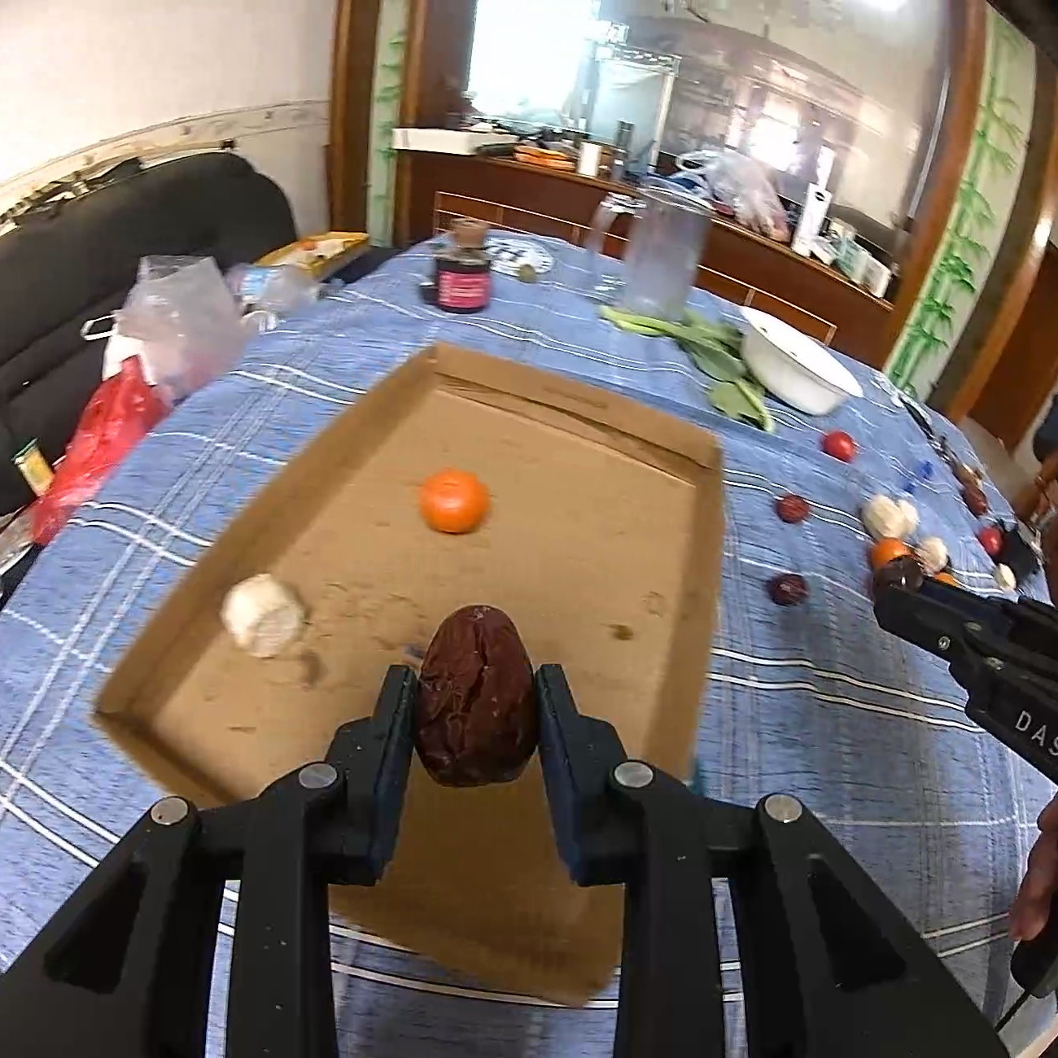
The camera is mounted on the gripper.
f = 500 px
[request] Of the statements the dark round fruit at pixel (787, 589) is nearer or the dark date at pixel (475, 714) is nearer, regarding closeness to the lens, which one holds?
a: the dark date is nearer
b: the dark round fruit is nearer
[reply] a
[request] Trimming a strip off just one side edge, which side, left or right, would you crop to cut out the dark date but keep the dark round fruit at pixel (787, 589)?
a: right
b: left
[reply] b
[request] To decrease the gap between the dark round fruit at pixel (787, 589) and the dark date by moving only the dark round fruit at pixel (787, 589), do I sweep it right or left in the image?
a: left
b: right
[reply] a
